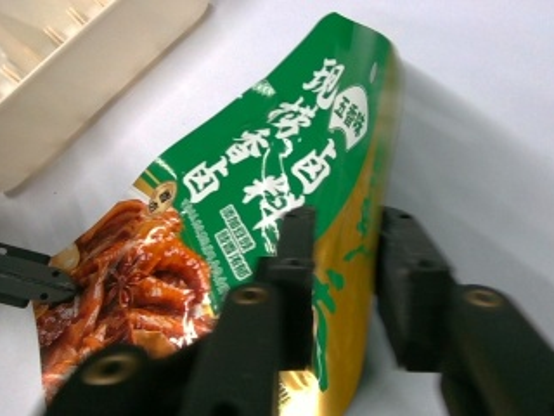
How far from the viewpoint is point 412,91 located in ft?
0.608

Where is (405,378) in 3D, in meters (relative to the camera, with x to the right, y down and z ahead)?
(0.047, 0.062, 0.132)

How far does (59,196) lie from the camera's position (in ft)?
0.858

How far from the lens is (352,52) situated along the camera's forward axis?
0.562ft

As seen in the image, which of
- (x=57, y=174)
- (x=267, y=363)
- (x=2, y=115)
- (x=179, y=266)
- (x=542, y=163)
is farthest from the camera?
(x=57, y=174)

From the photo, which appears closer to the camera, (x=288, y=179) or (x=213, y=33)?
(x=288, y=179)

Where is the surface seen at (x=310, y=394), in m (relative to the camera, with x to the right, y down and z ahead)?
(0.010, 0.056, 0.112)

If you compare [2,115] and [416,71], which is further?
[2,115]

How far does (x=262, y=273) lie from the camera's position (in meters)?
0.082

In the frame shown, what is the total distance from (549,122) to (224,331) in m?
0.163

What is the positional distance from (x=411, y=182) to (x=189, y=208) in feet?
0.348

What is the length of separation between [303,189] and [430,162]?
2.30 inches

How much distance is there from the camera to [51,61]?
23.7 centimetres

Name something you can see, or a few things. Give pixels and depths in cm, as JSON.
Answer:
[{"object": "packet", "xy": [288, 148], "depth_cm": 17.9}, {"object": "tray", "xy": [45, 96], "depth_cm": 24.8}]

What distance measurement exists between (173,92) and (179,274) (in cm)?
14.3

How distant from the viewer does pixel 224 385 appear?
52 mm

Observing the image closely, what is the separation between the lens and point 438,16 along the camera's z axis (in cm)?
20.0

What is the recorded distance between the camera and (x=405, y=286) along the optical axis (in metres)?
0.074
